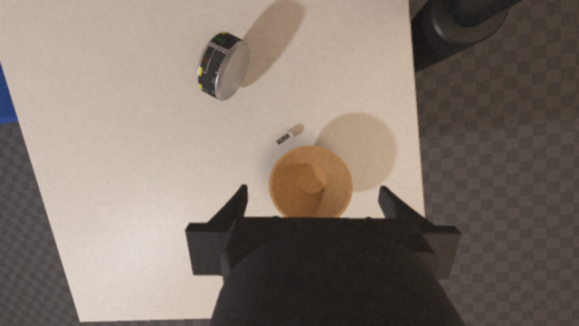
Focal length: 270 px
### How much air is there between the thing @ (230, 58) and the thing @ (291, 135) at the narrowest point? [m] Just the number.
0.091

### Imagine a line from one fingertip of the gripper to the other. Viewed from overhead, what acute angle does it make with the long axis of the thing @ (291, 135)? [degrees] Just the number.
32

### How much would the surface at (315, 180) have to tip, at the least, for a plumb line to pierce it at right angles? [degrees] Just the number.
0

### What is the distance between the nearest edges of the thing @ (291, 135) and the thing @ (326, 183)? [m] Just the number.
0.034

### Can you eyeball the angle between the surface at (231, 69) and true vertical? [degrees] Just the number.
0

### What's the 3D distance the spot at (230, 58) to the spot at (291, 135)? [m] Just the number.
0.134

